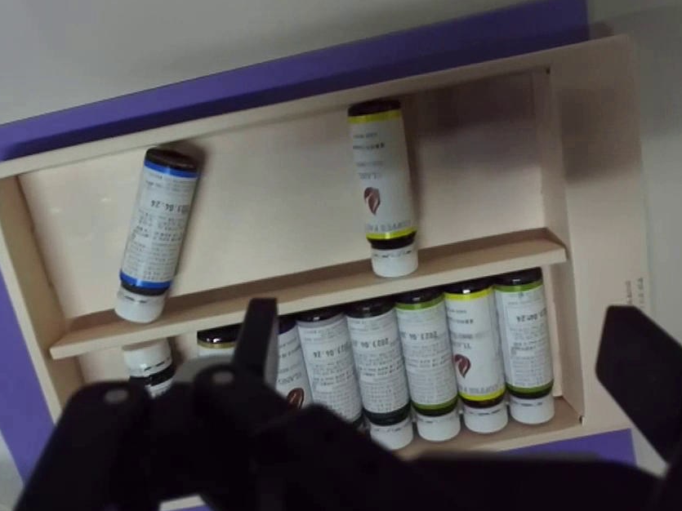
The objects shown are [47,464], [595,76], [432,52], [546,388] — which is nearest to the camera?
[47,464]

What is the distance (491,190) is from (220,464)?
8.34 inches

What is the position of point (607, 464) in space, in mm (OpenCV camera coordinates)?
(42, 33, 97)

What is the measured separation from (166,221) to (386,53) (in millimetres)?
125

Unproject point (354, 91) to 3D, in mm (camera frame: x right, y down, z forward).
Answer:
(6, -69, 250)

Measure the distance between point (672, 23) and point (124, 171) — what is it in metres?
0.263

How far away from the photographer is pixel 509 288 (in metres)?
0.284

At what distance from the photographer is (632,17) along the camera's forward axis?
10.98 inches

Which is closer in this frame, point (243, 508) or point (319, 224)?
point (243, 508)

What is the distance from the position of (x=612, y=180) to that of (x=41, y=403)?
29.9cm

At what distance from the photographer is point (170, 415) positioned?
11.1 centimetres

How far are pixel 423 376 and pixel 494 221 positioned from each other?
0.274ft

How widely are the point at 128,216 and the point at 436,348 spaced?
0.160 meters

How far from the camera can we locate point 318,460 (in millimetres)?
86

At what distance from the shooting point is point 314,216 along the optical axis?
0.288 metres

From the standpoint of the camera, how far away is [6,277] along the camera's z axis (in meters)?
0.261

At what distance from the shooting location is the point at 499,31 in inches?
10.83

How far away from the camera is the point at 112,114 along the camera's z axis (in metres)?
0.274

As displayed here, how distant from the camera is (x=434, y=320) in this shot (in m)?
0.287

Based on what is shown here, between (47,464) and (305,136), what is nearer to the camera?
(47,464)

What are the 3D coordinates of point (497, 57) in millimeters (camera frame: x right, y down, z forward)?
(72, -91, 278)

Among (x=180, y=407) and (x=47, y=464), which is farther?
(x=180, y=407)

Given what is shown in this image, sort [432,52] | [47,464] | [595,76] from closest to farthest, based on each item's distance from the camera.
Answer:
[47,464] < [595,76] < [432,52]
